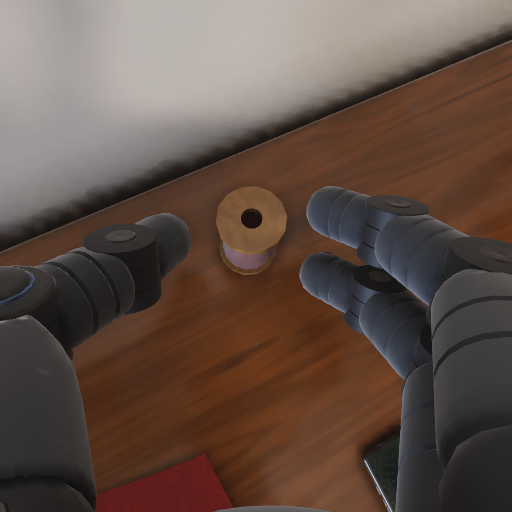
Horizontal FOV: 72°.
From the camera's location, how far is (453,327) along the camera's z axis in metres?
0.071

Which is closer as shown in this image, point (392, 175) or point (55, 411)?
point (55, 411)

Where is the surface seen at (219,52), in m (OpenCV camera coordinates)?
(-0.017, -0.094, 0.165)

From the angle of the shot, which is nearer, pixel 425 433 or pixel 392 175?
pixel 425 433

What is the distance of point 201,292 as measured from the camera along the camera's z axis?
194mm

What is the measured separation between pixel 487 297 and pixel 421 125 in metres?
0.195

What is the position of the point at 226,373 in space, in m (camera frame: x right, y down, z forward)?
(-0.015, 0.061, 0.183)

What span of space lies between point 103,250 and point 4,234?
0.466 feet

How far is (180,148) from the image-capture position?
0.217 metres

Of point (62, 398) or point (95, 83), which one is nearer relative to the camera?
point (62, 398)

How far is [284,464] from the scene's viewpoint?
0.173 meters

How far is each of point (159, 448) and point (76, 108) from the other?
162 mm

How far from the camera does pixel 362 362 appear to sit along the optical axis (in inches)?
7.42

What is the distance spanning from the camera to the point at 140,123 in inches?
7.16

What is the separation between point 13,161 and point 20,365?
0.136m

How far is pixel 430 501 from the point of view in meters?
0.067

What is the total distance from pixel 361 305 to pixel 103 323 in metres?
0.092

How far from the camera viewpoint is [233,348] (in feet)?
0.613

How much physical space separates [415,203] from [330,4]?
113 mm

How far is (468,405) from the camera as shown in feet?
0.175

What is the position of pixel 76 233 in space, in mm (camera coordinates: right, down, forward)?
(-101, -13, 199)

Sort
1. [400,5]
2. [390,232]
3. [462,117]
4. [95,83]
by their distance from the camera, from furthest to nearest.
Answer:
1. [462,117]
2. [400,5]
3. [95,83]
4. [390,232]

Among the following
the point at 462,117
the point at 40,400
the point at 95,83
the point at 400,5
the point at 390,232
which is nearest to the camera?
the point at 40,400
